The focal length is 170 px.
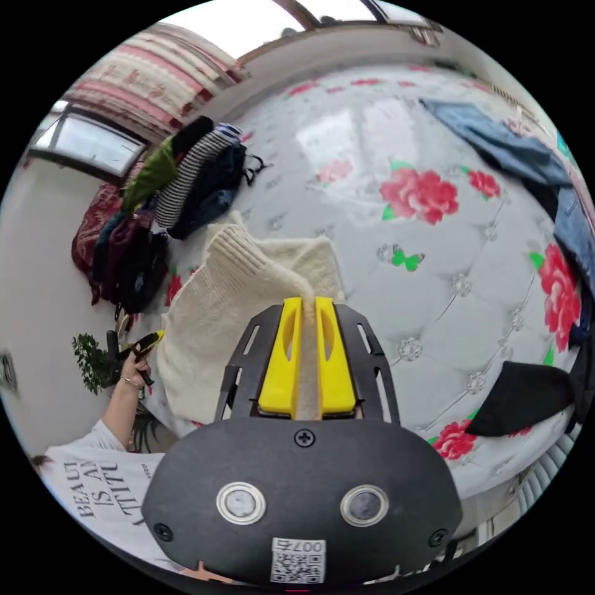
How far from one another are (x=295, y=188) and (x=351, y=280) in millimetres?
313

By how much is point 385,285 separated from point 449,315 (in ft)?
0.403

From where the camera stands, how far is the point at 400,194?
0.935 feet

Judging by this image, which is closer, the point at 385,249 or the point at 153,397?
the point at 385,249

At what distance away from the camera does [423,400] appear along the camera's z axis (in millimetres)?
216

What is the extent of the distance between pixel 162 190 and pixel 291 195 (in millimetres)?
527

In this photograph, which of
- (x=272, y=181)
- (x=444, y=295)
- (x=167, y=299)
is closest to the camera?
(x=444, y=295)

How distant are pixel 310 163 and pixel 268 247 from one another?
299 millimetres

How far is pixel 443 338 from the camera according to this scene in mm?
218

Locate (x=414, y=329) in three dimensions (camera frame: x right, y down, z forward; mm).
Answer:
(195, 42, 244)

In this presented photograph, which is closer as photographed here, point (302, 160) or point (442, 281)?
point (442, 281)

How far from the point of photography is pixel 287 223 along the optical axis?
40.6cm

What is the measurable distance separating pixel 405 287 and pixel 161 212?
0.839 m

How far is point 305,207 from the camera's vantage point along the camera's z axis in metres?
0.390

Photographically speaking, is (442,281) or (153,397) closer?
(442,281)

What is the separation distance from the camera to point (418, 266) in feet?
0.838

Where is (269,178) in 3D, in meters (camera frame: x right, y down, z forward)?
(-0.085, -0.406, 0.479)

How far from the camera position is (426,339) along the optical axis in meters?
0.232

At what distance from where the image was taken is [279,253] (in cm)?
37.2

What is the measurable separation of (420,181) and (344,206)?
0.190 metres

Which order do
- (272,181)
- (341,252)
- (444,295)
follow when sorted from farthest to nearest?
1. (272,181)
2. (341,252)
3. (444,295)

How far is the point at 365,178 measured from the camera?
1.072 ft

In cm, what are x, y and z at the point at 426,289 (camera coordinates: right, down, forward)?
(22.0, -2.5, 24.4)
